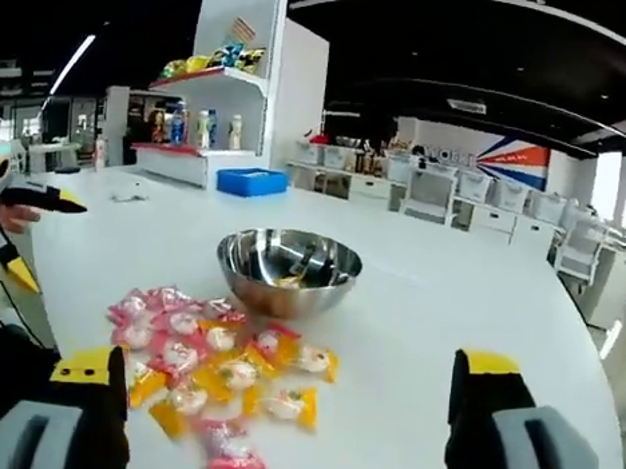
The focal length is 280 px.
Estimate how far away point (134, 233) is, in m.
0.614
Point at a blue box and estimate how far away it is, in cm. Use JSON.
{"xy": [250, 182], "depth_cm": 108.8}
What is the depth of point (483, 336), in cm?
33.7
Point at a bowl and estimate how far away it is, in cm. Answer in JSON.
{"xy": [286, 275], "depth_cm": 42.5}
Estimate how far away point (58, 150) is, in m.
4.590
